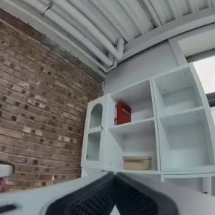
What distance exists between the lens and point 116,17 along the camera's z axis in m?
1.258

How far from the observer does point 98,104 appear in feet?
3.516

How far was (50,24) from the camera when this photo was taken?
1.031 meters

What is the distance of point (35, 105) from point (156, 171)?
102.9cm

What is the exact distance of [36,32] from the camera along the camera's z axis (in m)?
1.029

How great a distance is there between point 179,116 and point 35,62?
1283 millimetres

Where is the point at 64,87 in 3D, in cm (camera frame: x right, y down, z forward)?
(-45.7, -22.2, 117.6)

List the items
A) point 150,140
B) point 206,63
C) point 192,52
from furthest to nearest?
point 192,52, point 206,63, point 150,140

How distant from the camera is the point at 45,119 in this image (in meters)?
0.930

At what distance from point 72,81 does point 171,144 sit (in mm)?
1178

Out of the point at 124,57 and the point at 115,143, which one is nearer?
the point at 115,143

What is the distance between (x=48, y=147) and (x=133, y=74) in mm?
1272

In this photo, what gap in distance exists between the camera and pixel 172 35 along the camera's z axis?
46.19 inches

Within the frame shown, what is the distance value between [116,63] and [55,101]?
928mm

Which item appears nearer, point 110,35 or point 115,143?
point 115,143

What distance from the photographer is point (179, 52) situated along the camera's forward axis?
1072 millimetres

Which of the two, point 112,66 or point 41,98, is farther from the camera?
point 112,66

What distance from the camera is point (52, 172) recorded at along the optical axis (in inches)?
32.69

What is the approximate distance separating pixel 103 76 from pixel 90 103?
0.755 m

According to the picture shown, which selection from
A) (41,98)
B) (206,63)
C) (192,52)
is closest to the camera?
(41,98)

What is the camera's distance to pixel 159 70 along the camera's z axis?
1179 mm

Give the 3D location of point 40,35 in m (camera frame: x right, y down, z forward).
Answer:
(-0.751, -0.810, 1.060)

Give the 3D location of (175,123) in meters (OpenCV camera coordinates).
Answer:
(0.464, 0.104, 0.679)
